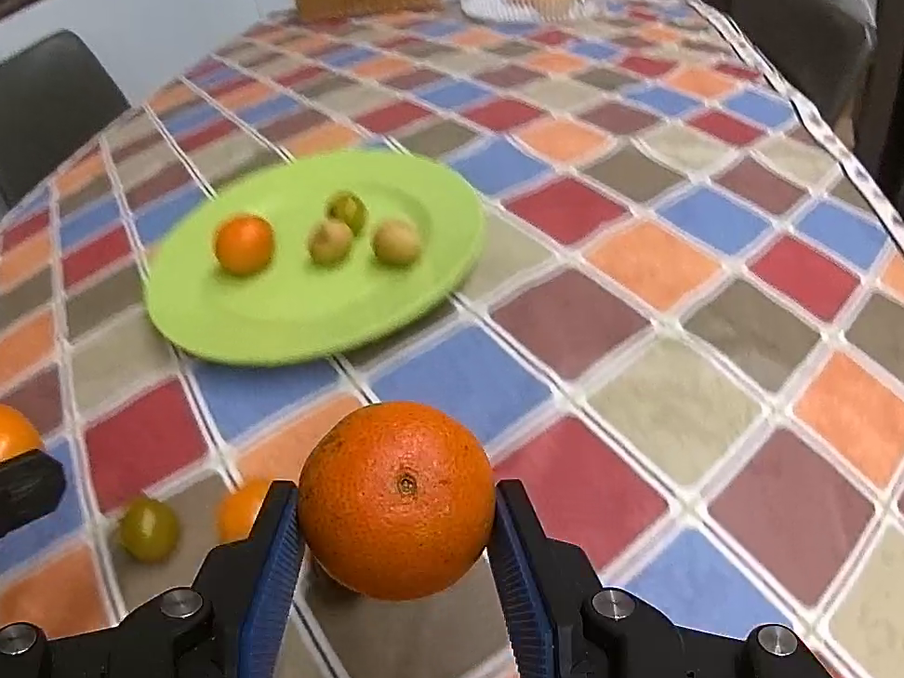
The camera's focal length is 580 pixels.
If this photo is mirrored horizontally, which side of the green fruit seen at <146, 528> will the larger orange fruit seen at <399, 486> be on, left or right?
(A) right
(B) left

B

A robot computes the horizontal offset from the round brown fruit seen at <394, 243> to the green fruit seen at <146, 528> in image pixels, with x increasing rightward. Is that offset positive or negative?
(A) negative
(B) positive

A

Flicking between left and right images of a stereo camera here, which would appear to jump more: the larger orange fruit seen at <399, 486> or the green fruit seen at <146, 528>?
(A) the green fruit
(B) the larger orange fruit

B

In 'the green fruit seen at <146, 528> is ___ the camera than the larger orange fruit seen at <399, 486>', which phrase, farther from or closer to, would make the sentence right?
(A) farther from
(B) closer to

A

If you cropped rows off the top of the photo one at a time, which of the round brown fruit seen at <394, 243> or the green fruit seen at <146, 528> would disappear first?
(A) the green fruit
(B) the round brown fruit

B

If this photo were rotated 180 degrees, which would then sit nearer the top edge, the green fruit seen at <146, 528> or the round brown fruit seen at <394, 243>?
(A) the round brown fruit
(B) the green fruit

B

